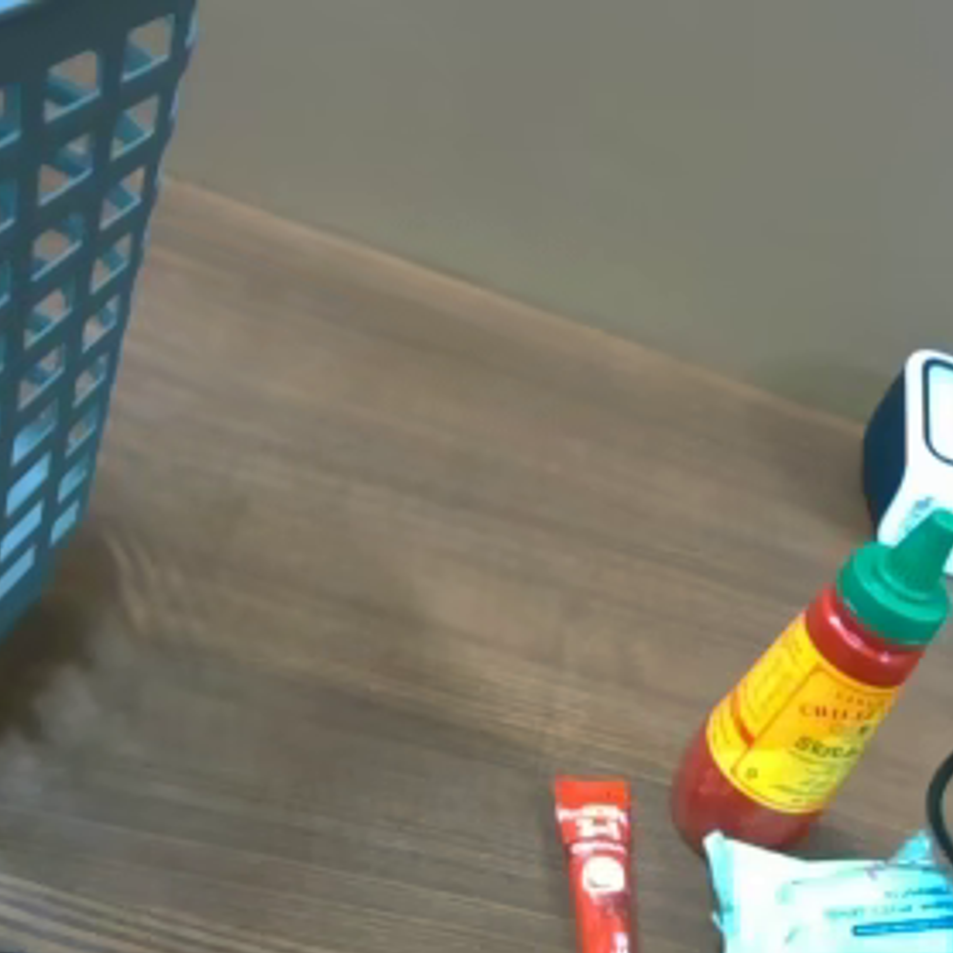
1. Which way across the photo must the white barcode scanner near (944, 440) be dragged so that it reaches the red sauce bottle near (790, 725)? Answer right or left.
left
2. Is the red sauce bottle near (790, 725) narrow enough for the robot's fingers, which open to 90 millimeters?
Yes
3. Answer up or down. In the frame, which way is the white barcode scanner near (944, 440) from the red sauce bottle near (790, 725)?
up
